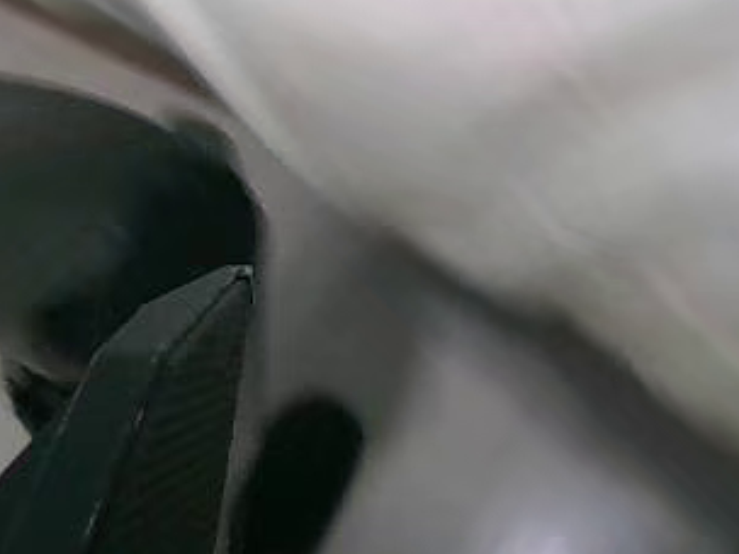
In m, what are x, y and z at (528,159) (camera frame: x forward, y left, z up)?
(0.140, -0.023, 0.017)

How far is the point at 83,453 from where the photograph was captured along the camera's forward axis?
8.1 centimetres

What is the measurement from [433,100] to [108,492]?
0.078 m

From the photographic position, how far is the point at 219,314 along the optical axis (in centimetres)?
10.6

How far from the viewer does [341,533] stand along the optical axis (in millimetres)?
636

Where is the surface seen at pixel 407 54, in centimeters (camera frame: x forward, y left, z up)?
(13.4, -0.5, 3.1)

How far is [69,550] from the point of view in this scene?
0.073 m

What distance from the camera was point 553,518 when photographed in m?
0.617

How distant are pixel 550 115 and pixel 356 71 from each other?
0.028m

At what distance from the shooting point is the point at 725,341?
0.418 feet

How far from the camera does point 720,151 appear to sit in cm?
13.1

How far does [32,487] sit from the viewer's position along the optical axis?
0.079 meters

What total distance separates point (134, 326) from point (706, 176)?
0.080m

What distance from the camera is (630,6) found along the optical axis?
0.421 feet

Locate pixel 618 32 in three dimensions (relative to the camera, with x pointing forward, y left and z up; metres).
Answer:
(0.130, -0.034, 0.033)
